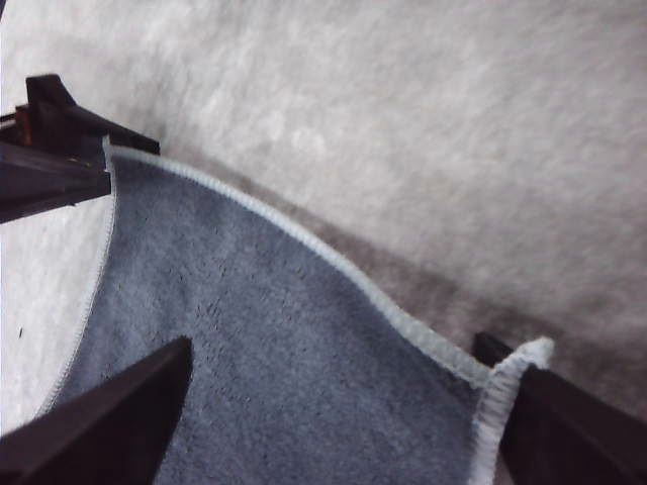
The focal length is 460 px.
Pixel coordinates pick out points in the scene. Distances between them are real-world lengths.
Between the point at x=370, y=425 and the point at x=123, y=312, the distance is 6.9 inches.
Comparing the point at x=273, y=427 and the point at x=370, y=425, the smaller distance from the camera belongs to the point at x=370, y=425.
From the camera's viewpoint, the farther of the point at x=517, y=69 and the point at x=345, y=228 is the point at x=345, y=228.
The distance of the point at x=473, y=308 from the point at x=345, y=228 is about 2.2 inches.
